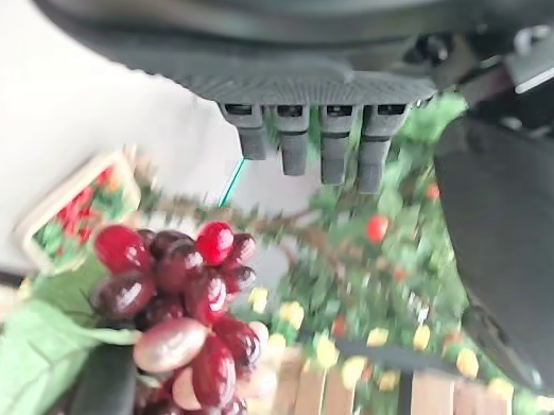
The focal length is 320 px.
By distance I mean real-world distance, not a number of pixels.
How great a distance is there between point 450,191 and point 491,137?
19 mm

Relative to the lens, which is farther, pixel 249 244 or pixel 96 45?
pixel 249 244

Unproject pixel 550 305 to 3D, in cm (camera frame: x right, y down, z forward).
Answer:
(6.0, 2.2, 6.6)

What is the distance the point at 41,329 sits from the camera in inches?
5.48

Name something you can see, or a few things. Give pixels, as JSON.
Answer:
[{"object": "grapes", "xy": [182, 306]}]

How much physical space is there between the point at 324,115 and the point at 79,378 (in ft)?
0.476

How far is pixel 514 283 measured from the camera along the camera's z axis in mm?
72

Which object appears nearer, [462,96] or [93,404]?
[462,96]

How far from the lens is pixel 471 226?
7.6 centimetres

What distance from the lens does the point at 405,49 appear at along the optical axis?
0.055 m

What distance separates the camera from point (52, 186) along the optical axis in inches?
43.91

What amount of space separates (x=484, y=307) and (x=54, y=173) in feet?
4.203

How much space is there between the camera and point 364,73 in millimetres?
63

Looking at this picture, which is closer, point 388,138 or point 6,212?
point 388,138

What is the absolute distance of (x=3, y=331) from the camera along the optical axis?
5.29 inches

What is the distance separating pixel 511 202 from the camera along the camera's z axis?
0.064 metres

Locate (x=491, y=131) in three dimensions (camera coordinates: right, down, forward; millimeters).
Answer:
(42, -15, 60)

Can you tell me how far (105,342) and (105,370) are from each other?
0.013 meters
